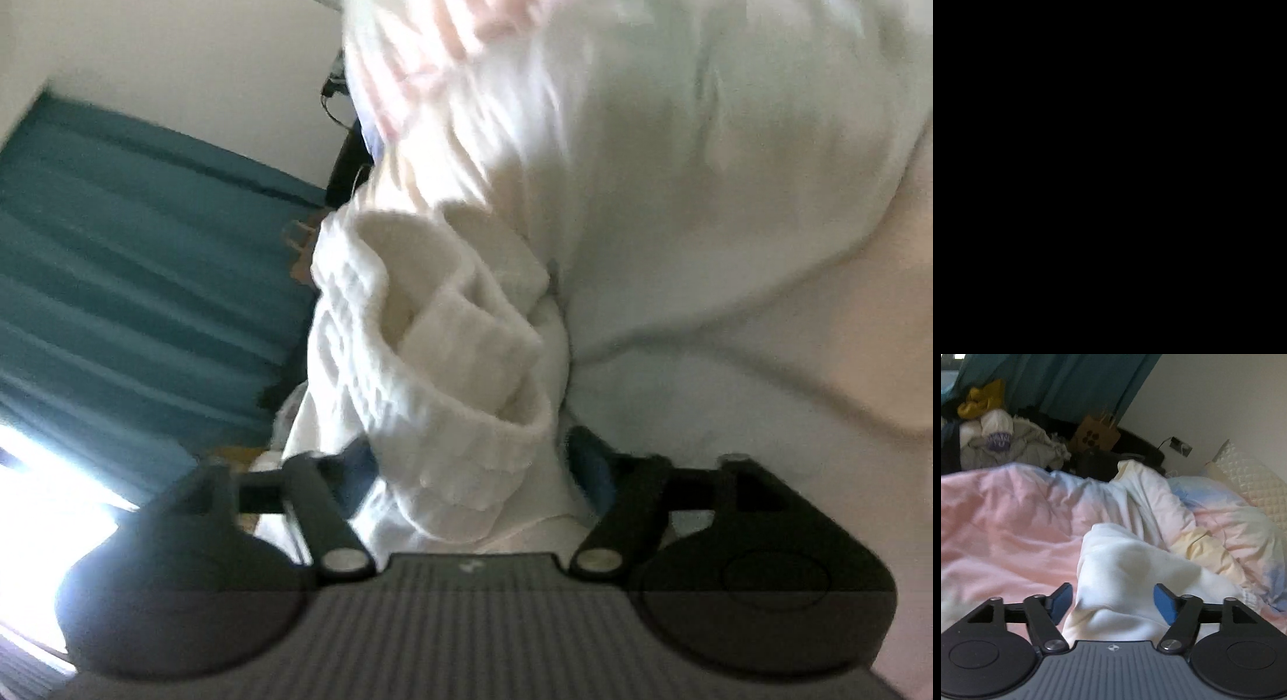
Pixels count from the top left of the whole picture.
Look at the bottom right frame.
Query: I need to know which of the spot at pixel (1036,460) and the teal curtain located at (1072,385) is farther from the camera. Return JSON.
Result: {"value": "teal curtain located at (1072,385)"}
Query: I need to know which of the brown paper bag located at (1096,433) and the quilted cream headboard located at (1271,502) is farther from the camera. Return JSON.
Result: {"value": "brown paper bag"}
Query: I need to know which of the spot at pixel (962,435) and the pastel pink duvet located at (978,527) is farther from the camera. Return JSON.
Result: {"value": "spot at pixel (962,435)"}
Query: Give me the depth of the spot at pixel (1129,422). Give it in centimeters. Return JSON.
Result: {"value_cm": 160.0}
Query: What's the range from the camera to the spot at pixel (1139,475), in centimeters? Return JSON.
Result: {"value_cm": 64.6}
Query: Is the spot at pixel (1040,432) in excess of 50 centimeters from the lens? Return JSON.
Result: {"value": true}
